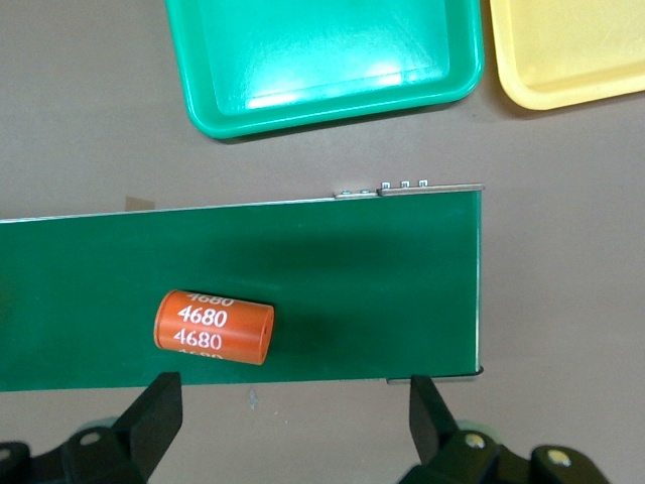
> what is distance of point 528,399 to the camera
39.4cm
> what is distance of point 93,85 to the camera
35.8cm
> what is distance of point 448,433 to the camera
11.3cm
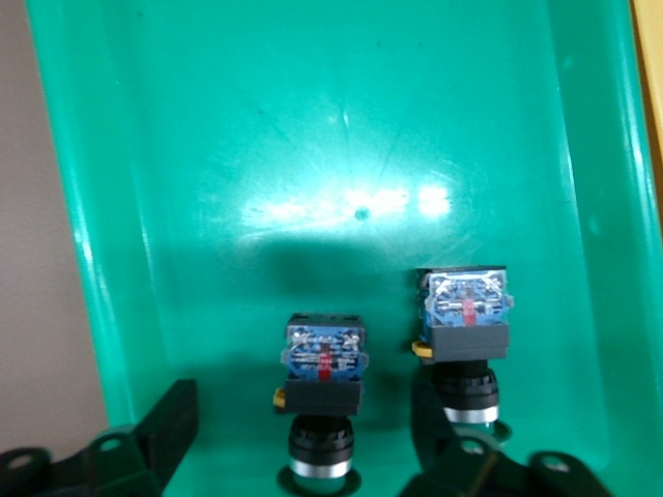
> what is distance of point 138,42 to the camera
19.0cm
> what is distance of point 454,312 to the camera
16.8cm
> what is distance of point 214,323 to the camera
19.6cm
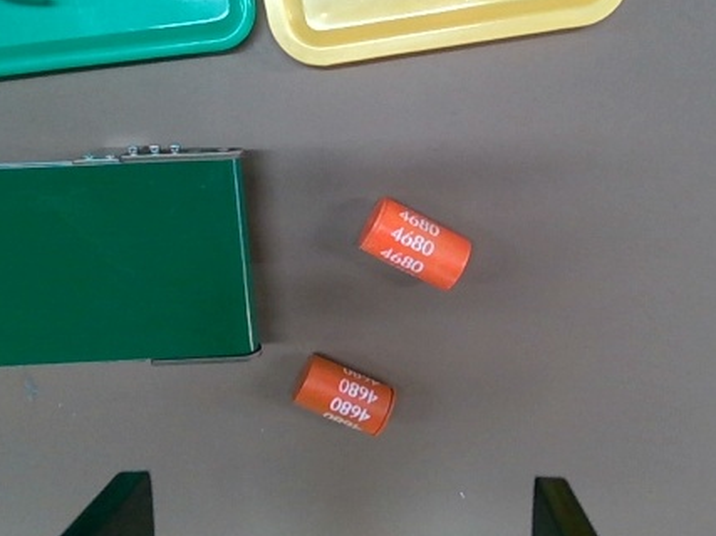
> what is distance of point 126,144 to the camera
51.9cm
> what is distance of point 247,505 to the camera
63.2cm
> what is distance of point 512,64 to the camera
50.0cm
